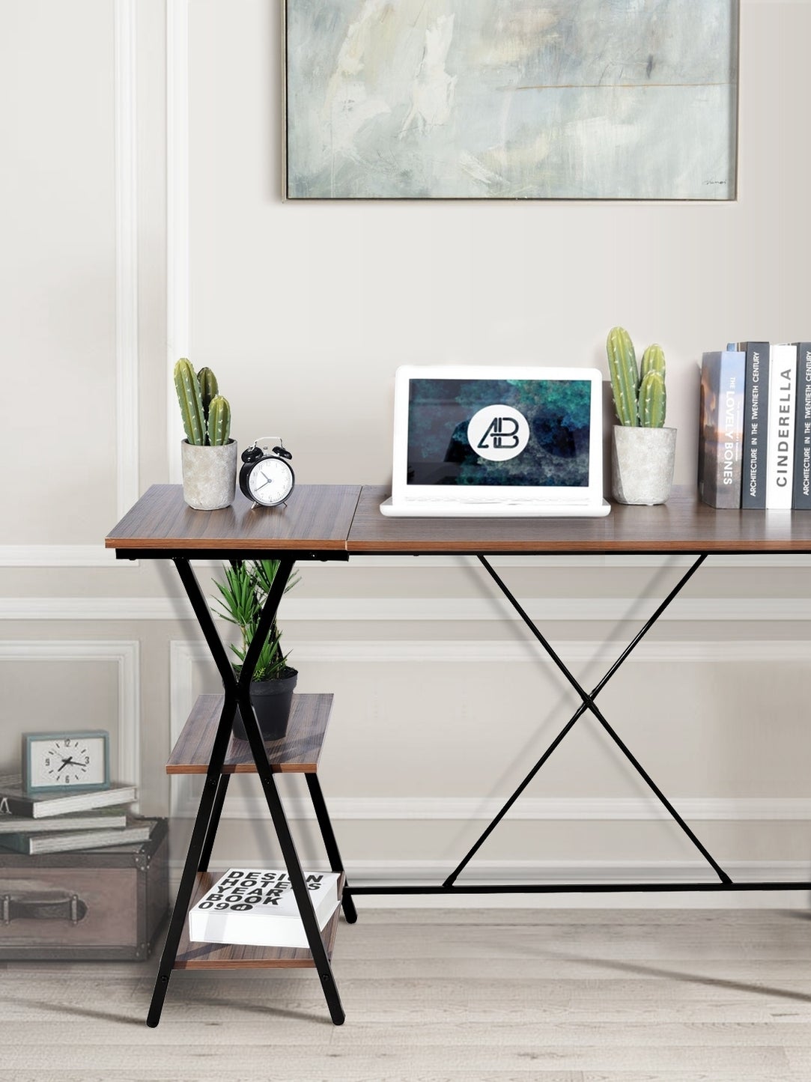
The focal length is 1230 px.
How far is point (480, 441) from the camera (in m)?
2.053
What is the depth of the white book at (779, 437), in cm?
208.2
